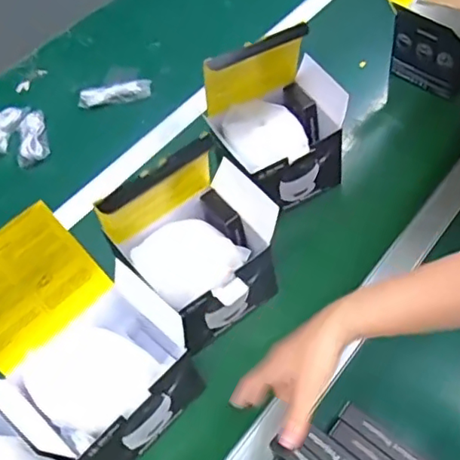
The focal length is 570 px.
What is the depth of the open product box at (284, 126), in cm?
77.7
